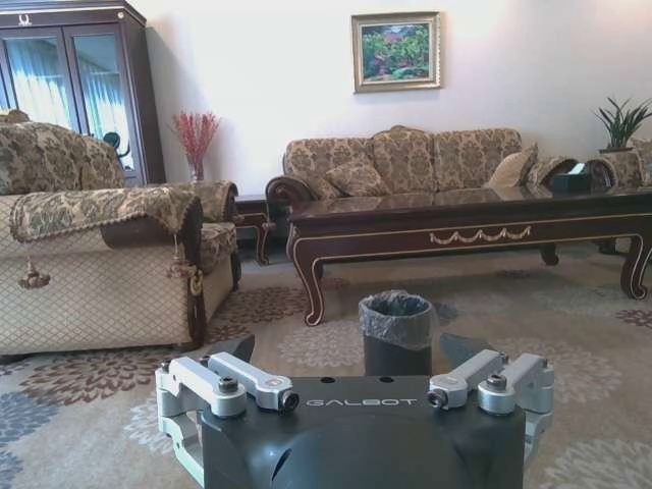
[request] Let me know the depth of the spot at column 122, row 306.
(A) 1.6m (B) 3.0m
[reply] A
[request] Is the separation between the spot at column 32, row 335 and the camera under 3m?
(A) Yes (B) No
[reply] A
[request] Tell me how far into the scene the spot at column 195, row 129 sits, measured from the camera.
(A) 2.0m (B) 6.3m (C) 3.5m
[reply] C
[request] In this picture, how far from the camera is the spot at column 116, row 470?
(A) 1.0m (B) 2.1m (C) 0.5m
[reply] A
[request] Does the gap between the lens and the spot at column 415, row 48 exceed 6.1m?
(A) Yes (B) No
[reply] B
[request] I need the actual distance from the spot at column 122, row 306 to the spot at column 116, row 470, not the on-screen one.
(A) 0.4m (B) 0.7m (C) 0.2m (D) 1.4m
[reply] B
[request] Distance of the spot at column 195, row 129 relative to the spot at column 329, row 173?
(A) 1.3m (B) 1.9m (C) 0.9m (D) 0.6m
[reply] A
[request] Please determine how far apart the spot at column 415, row 48 and the spot at column 227, row 126 are.
(A) 0.4m (B) 1.8m (C) 0.2m (D) 0.9m
[reply] B
